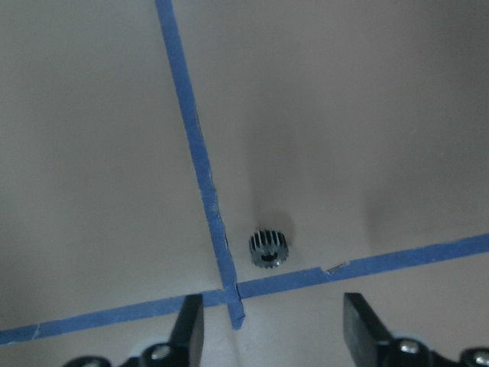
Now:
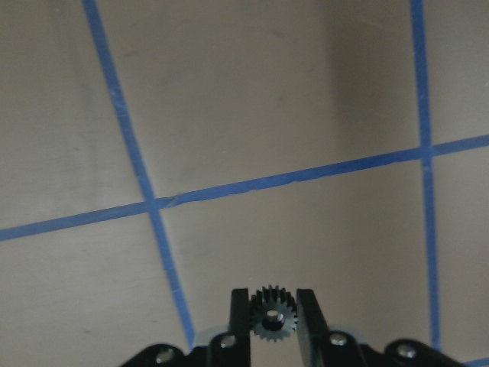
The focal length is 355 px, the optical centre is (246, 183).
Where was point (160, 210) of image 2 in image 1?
out of view
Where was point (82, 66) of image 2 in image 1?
out of view
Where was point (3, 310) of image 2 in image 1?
out of view
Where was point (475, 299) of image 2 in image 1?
out of view
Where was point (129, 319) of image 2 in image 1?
out of view
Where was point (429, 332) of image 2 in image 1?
out of view
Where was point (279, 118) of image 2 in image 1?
out of view
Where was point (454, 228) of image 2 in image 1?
out of view
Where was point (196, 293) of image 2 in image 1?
out of view
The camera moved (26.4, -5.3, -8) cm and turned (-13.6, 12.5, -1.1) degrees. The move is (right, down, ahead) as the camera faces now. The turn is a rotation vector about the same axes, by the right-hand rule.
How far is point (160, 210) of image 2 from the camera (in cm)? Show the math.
In image 1: out of view, so can't triangulate
Depth by eye ≈ 30.4 cm
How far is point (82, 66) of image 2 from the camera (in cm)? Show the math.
In image 1: out of view, so can't triangulate
Depth by eye ≈ 26.7 cm
